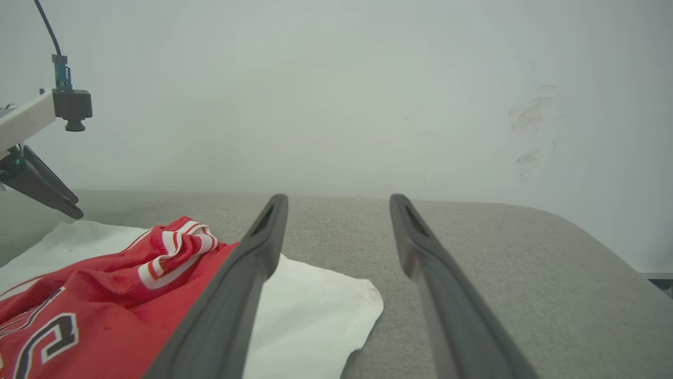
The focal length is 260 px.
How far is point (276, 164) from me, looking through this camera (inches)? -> 22.9in.
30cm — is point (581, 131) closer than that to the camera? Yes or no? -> No.
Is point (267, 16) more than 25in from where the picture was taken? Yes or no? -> No.
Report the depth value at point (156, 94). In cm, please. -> 53.5cm.
